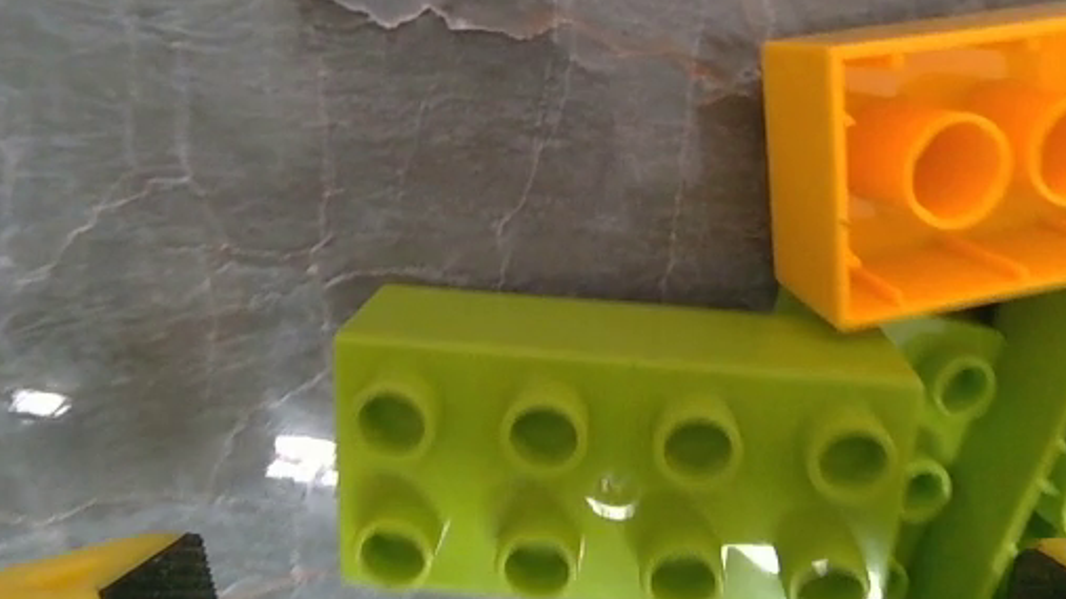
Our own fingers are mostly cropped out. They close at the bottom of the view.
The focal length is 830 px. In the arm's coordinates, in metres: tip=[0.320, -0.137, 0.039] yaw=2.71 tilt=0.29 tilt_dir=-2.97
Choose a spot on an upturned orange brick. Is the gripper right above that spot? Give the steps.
Upturned orange brick: at (999, 162)
Going straight down, the gripper lands at: (610, 576)
Gap right in the image ≈ 0.047 m
Gap up in the image ≈ 0.045 m
Image right, in the arm's axes = (cos(yaw), sin(yaw)) = (cos(2.71), sin(2.71)) = (-0.908, 0.418)
Image up, in the arm's axes = (-sin(yaw), cos(yaw)) = (-0.418, -0.908)
Move = gap right × image right + gap up × image up = 0.047 × (-0.908, 0.418) + 0.045 × (-0.418, -0.908) = (-0.061, -0.021) m
New position = tip + move = (0.320, -0.137) + (-0.061, -0.021) = (0.259, -0.158) m
Length of the move = √((-0.061)² + (-0.021)²) = 0.065 m
Lined up (within 0.02 m)? 0.065 ≥ 0.02, so no
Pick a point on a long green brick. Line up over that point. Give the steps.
Long green brick: at (631, 469)
Going straight down, the gripper lands at: (610, 576)
Gap right in the image ≈ 0.003 m
Gap up in the image ≈ 0.013 m
Image right, in the arm's axes = (cos(yaw), sin(yaw)) = (cos(2.71), sin(2.71)) = (-0.908, 0.418)
Image up, in the arm's axes = (-sin(yaw), cos(yaw)) = (-0.418, -0.908)
Move = gap right × image right + gap up × image up = 0.003 × (-0.908, 0.418) + 0.013 × (-0.418, -0.908) = (-0.008, -0.011) m
New position = tip + move = (0.320, -0.137) + (-0.008, -0.011) = (0.312, -0.148) m
Length of the move = √((-0.008)² + (-0.011)²) = 0.014 m
Already lined up (within 0.02 m)? 0.014 < 0.02, so yes
